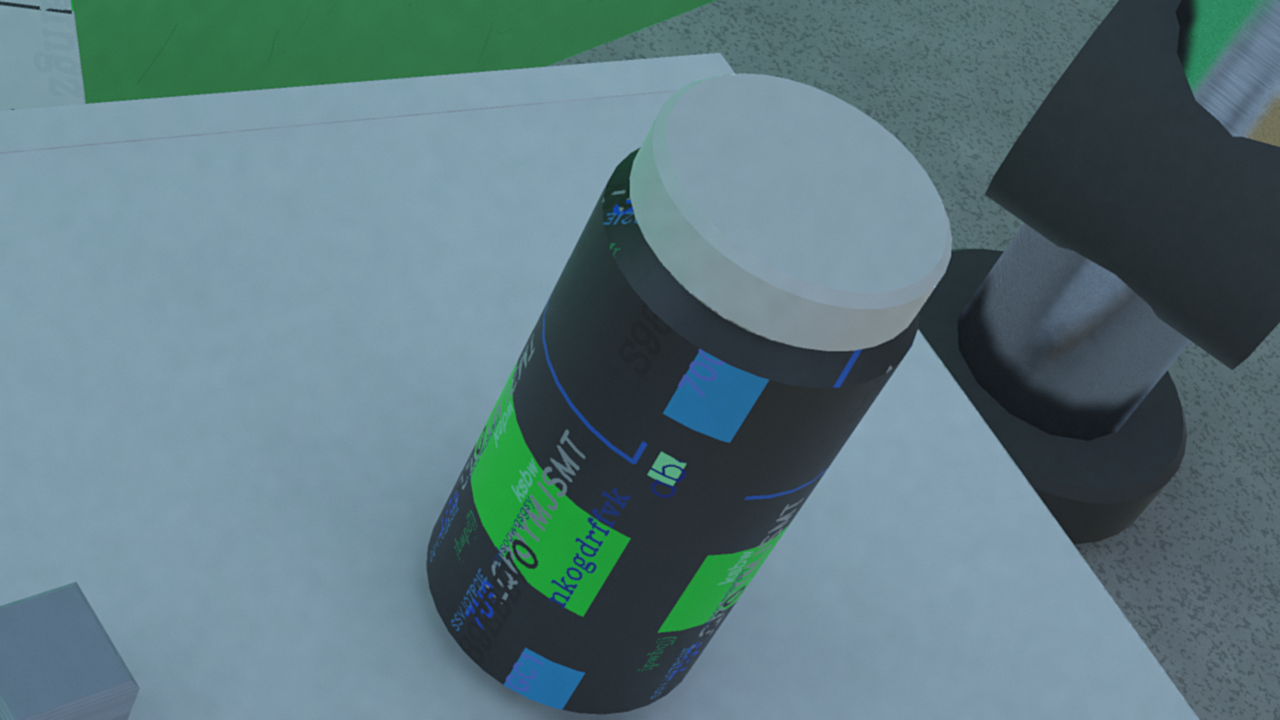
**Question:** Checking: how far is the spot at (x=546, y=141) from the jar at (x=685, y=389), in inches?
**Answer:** approximately 8.2 inches

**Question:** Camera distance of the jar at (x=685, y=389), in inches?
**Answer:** approximately 15.1 inches

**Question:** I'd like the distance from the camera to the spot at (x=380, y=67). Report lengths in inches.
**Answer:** approximately 53.9 inches

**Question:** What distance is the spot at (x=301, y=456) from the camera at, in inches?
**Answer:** approximately 18.7 inches

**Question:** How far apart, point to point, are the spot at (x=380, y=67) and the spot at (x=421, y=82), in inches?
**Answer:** approximately 31.8 inches

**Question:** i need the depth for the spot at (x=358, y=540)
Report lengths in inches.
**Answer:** approximately 18.4 inches

